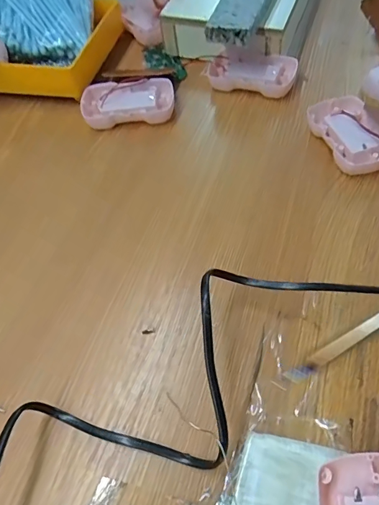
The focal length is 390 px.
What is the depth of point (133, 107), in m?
0.380
